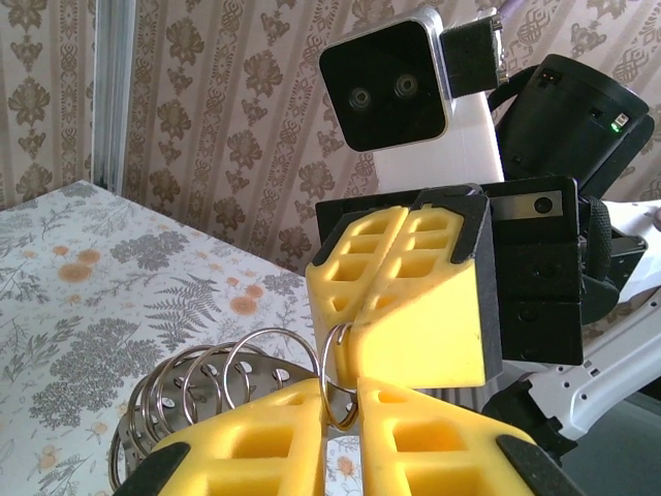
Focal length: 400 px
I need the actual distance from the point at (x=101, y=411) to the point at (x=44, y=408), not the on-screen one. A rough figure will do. Approx. 5 cm.
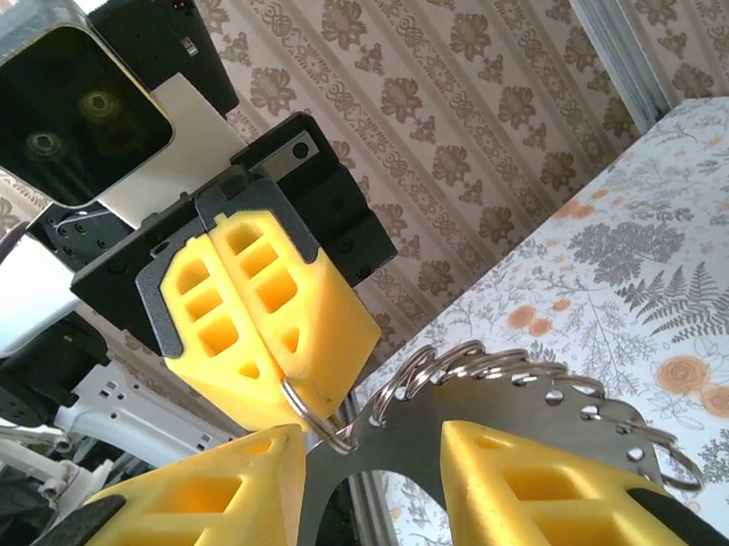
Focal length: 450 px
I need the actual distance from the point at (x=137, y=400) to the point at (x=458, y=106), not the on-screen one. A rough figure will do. Approx. 61 cm.
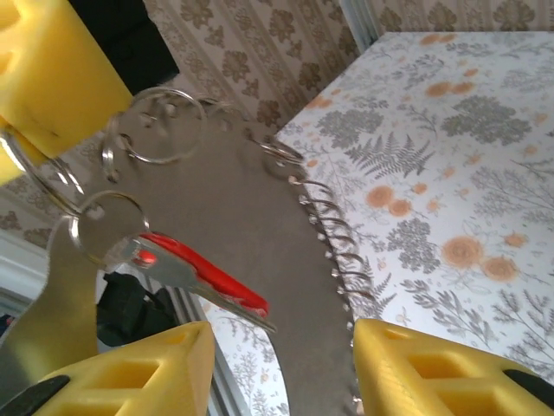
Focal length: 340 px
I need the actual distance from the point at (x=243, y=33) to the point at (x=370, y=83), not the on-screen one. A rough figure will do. Approx. 30 cm.
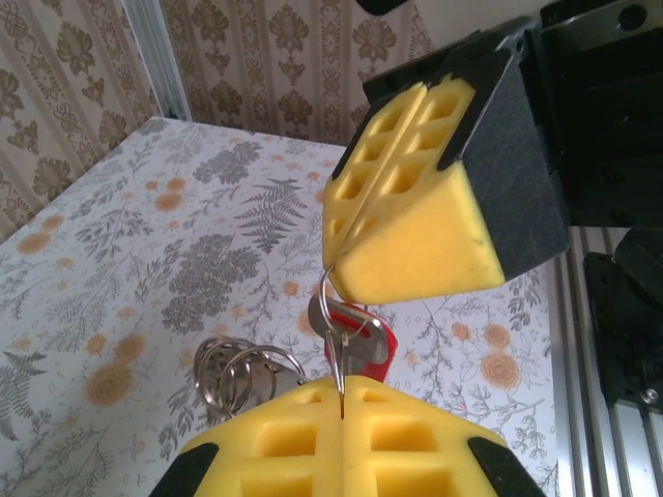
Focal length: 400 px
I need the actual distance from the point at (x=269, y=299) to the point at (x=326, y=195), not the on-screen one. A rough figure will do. Approx. 37 cm.
